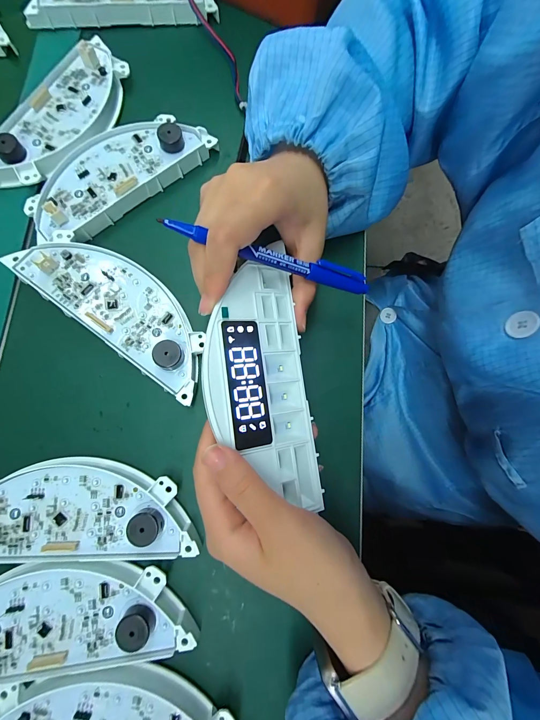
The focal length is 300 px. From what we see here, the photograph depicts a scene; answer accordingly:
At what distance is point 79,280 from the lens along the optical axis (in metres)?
0.239

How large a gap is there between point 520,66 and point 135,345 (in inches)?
12.79

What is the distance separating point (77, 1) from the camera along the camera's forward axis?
0.991 ft

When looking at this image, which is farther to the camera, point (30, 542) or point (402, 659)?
point (30, 542)

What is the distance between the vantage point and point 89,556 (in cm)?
20.9

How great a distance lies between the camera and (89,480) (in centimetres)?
21.8

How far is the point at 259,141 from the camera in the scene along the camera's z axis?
8.69 inches

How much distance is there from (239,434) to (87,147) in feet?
0.942

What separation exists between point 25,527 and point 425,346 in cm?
40.0

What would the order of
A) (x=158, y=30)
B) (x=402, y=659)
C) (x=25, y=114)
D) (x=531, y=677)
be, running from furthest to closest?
(x=158, y=30), (x=25, y=114), (x=531, y=677), (x=402, y=659)

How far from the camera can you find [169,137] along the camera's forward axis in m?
0.262

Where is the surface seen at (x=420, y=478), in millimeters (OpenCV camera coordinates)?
(183, 144, 370)

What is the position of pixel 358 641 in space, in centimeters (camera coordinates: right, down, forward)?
(4.3, 13.7, 14.8)

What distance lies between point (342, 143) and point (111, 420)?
26.0 cm

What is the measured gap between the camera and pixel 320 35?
0.206 meters

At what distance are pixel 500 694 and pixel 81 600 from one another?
9.38 inches

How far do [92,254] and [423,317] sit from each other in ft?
1.122

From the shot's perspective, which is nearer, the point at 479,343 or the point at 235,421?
the point at 235,421

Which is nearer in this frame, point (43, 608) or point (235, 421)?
point (235, 421)

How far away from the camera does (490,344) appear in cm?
22.5

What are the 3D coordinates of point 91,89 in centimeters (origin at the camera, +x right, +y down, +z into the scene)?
(-16.5, -25.0, 28.1)

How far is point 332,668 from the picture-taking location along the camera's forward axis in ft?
0.509

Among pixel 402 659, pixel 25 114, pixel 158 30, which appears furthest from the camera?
pixel 158 30
